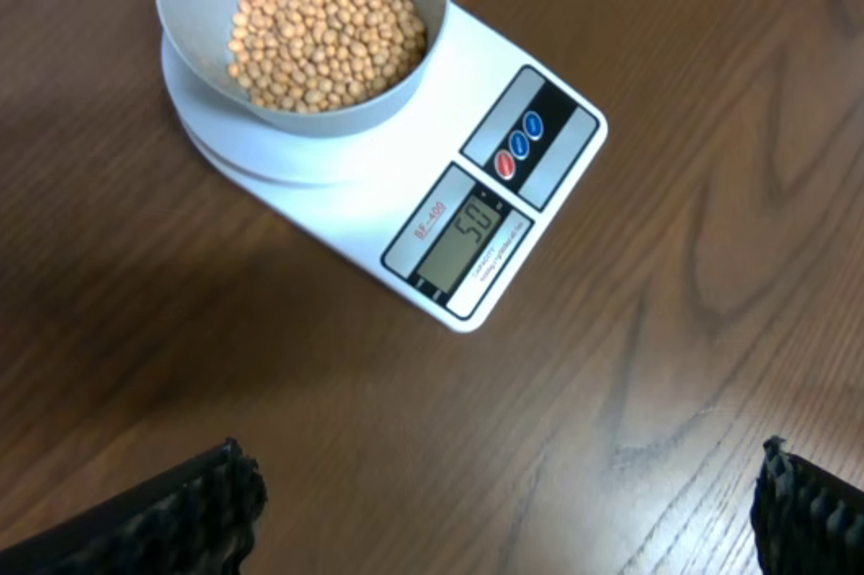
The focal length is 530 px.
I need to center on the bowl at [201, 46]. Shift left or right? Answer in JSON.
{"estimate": "left"}
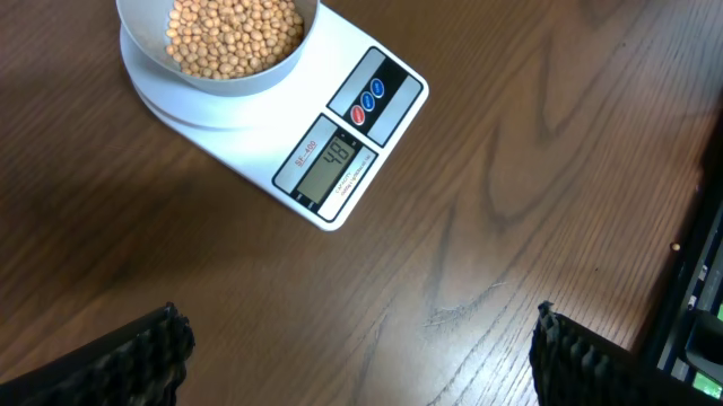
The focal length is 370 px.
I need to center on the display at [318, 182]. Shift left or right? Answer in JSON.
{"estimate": "left"}
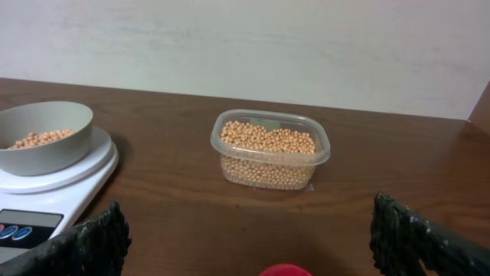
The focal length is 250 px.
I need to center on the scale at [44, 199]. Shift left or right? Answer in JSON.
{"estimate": "left"}
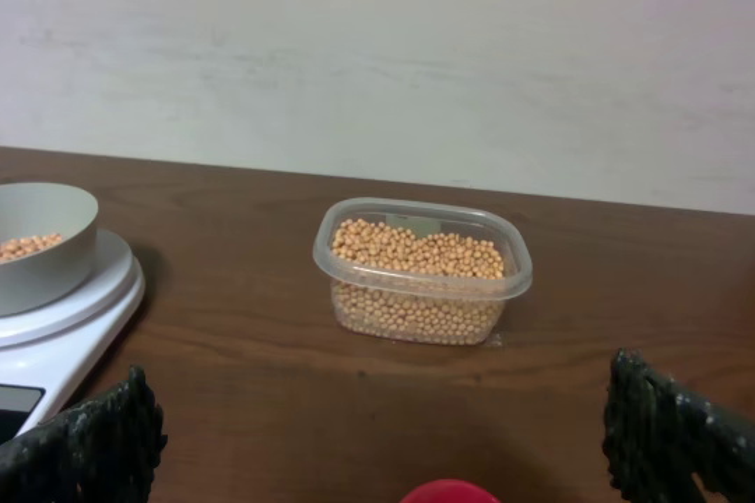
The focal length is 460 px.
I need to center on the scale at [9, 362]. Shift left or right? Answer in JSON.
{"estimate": "left"}
